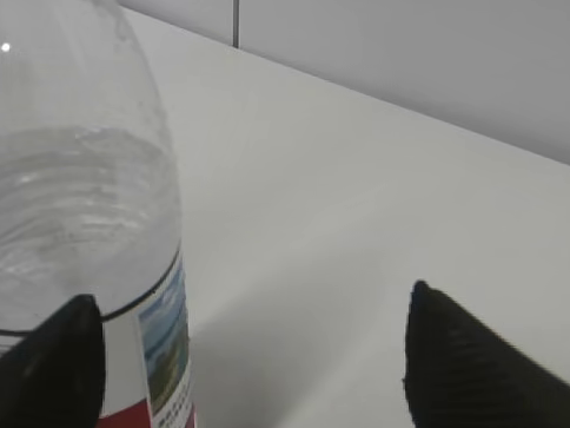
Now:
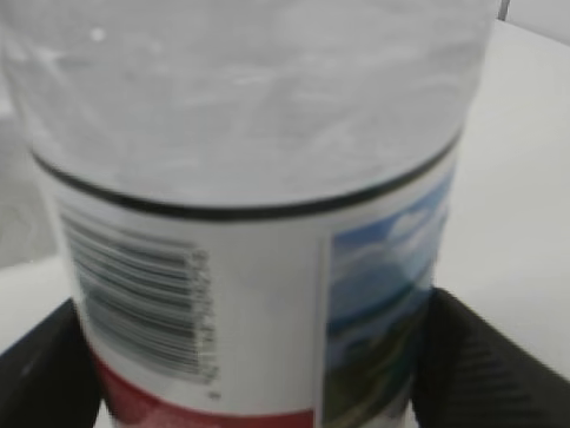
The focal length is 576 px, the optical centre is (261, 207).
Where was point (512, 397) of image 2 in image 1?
on the gripper
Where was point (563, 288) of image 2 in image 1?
[289, 277]
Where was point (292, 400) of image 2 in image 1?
[133, 393]
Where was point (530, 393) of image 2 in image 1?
on the gripper
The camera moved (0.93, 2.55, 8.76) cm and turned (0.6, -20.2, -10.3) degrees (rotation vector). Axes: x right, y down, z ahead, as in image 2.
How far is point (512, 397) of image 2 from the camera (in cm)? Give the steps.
Same point in image 1: it moves with the camera, so can't triangulate
Depth ≈ 8.0 cm
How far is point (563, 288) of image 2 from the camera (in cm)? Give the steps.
Same point in image 1: (289, 277)
Lens distortion: small
Without the rotation = (289, 277) rotated by (-0.6, 20.2, 10.3) degrees = (489, 313)
Shift in x = 489 - 563 = -74 px
Pixels from centre = 489 - 261 = 228 px
Depth = (focal length × move right - pixels from centre × move ahead) / shift = (576 × 0.93 - 228 × 8.76) / (-74) = (535.68 - 1997.28) / (-74) = -1461.6 / (-74) = 19.8 cm
